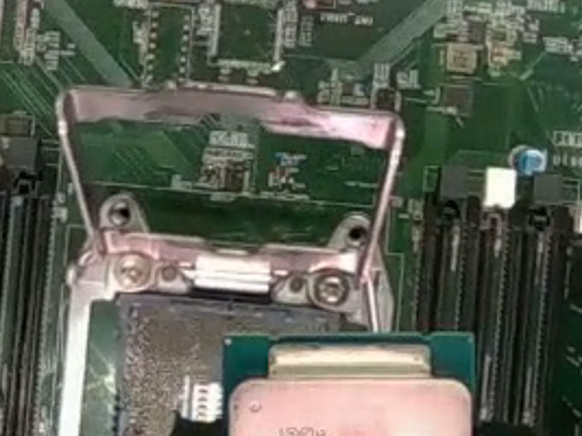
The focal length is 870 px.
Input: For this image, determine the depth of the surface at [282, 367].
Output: 156 millimetres
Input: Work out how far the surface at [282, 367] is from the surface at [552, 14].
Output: 110 millimetres
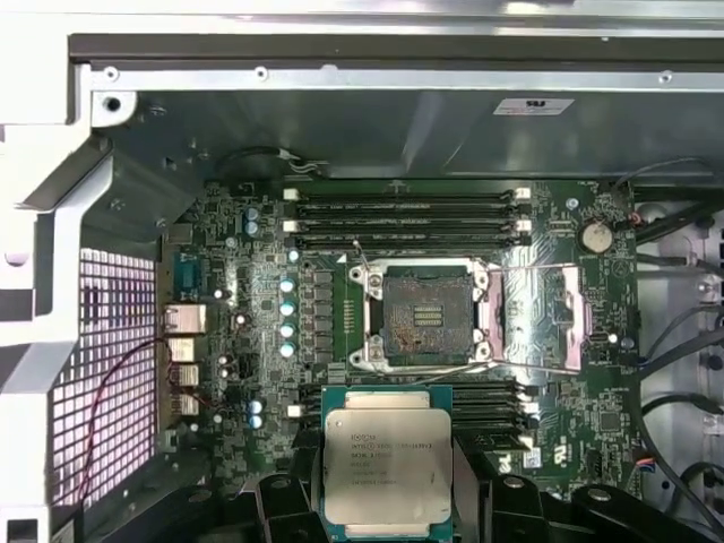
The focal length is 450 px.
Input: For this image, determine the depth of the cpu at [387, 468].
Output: 151 millimetres
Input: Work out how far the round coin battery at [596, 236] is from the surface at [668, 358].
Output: 86 millimetres
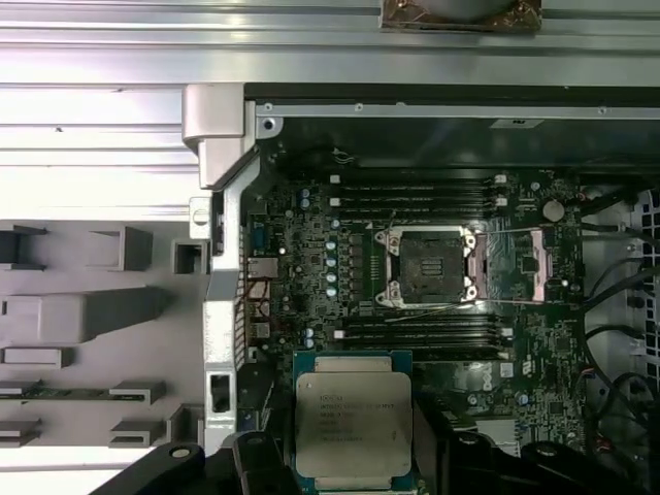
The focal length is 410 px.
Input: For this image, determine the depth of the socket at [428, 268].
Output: 372 millimetres
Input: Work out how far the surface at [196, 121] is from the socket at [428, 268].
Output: 237 millimetres
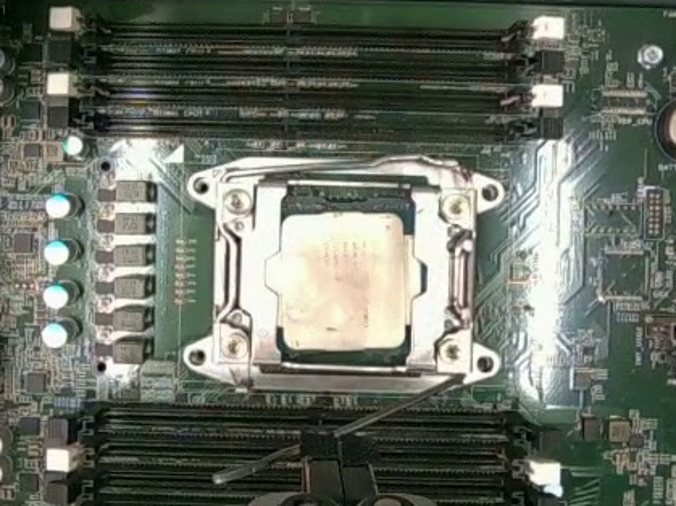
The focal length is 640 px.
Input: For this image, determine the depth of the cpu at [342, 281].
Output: 205 millimetres
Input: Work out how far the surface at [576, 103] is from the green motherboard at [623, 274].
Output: 59 millimetres
